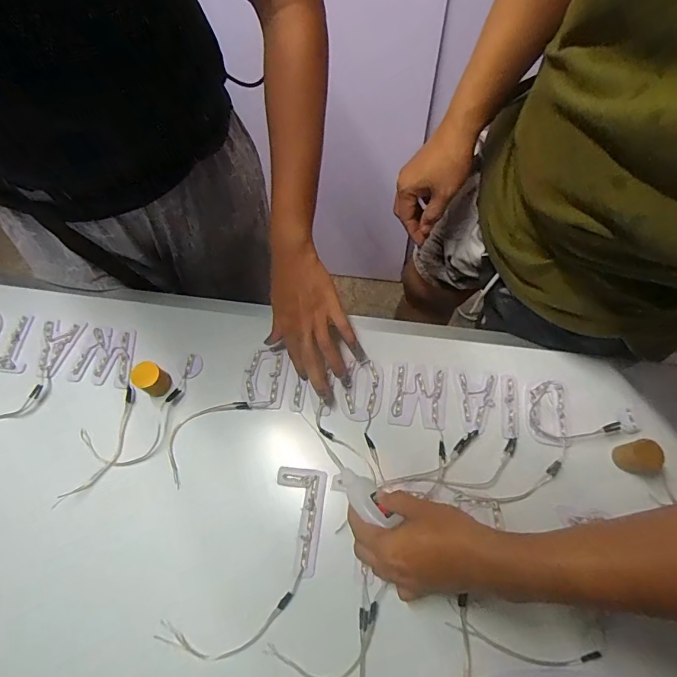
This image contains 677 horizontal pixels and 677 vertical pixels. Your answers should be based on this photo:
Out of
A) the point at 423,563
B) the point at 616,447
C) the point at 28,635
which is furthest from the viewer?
the point at 616,447

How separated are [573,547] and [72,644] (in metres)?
0.490

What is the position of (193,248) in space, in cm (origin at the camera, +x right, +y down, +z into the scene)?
(-20.5, -12.8, 59.6)

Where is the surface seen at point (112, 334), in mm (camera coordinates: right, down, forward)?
(-305, -6, 568)

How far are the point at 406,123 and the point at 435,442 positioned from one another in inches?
40.68

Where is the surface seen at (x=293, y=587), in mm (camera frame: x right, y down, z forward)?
(-49, 269, 454)

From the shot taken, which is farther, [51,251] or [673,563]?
[51,251]

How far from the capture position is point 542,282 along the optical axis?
46.6 centimetres

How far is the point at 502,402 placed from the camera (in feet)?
1.710

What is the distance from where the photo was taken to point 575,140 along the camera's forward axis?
1.068 feet

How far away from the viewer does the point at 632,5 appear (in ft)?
0.833

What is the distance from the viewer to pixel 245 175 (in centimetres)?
58.4

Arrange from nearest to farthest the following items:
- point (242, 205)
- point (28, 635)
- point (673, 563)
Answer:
1. point (673, 563)
2. point (28, 635)
3. point (242, 205)

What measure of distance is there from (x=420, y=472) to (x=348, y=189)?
1050 millimetres

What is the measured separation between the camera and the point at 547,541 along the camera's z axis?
33.3cm

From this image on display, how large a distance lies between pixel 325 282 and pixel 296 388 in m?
0.147

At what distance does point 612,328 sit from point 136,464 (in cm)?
56.7

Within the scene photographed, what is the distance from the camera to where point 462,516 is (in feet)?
1.234

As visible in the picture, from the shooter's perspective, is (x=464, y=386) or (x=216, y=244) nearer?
(x=464, y=386)

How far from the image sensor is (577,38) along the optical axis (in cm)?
31.0

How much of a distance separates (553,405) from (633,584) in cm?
24.4

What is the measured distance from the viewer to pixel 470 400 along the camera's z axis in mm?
525

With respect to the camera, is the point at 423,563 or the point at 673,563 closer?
the point at 673,563
